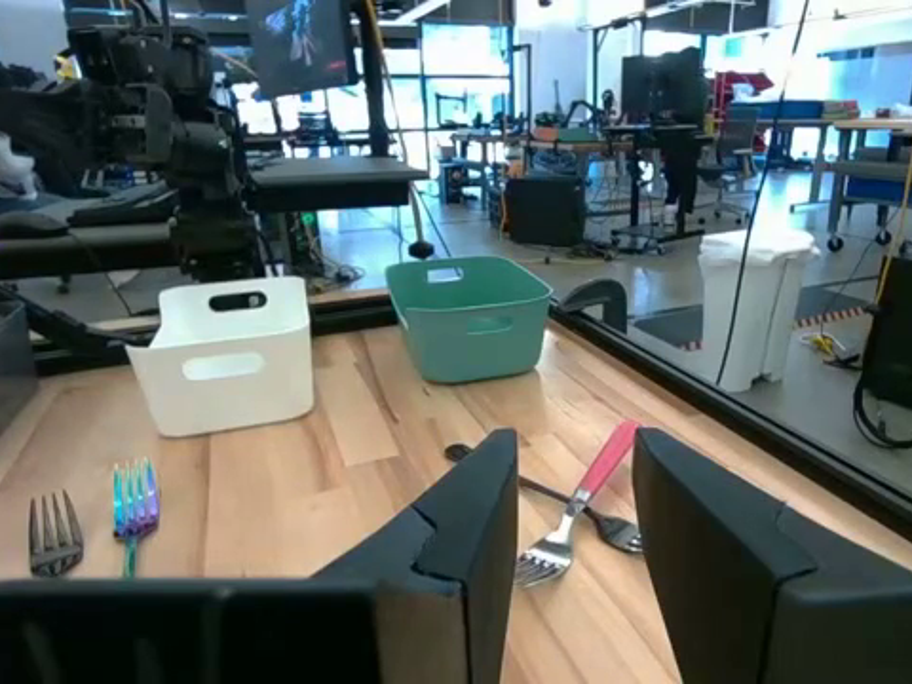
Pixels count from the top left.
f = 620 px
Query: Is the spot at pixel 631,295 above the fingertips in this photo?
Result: yes
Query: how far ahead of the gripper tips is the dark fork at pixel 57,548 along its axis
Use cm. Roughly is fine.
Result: 20
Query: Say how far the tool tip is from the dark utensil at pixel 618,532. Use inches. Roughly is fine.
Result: 11
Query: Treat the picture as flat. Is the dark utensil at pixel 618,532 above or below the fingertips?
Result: below
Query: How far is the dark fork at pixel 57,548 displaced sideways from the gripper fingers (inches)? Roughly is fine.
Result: left by 11
